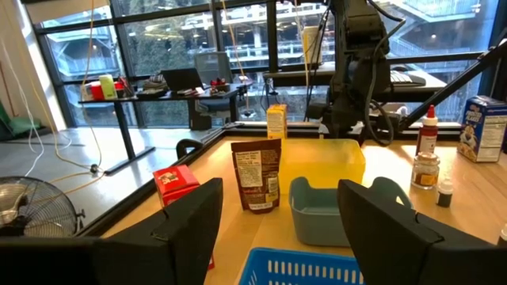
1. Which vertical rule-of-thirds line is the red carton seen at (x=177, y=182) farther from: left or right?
right
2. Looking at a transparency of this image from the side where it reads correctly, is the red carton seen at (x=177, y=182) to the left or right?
left
